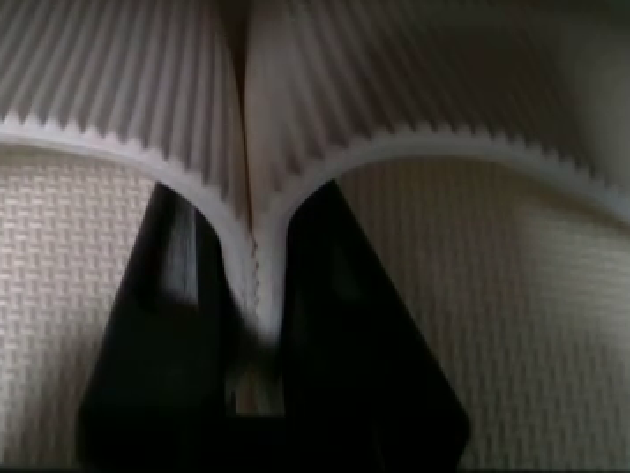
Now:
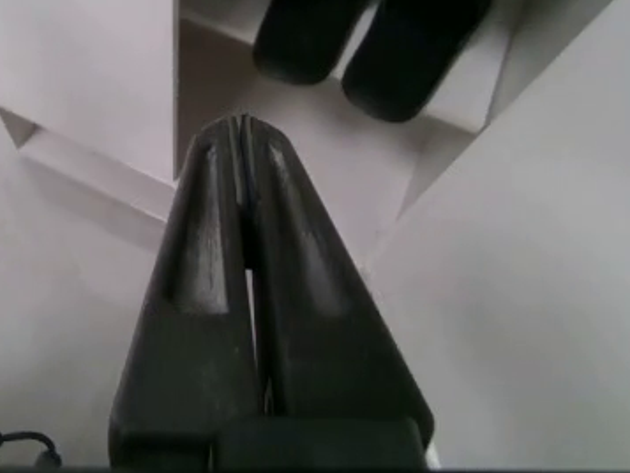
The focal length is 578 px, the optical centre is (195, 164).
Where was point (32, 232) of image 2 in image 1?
out of view
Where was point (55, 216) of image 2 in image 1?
out of view
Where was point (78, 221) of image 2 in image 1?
out of view
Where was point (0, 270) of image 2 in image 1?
out of view
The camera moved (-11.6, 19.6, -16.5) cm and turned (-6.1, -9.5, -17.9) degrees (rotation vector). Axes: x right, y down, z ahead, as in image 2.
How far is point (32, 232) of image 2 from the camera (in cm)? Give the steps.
In image 1: out of view, so can't triangulate
Depth ~ 83.0 cm
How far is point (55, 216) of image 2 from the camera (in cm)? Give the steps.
In image 1: out of view, so can't triangulate
Depth ~ 83.2 cm
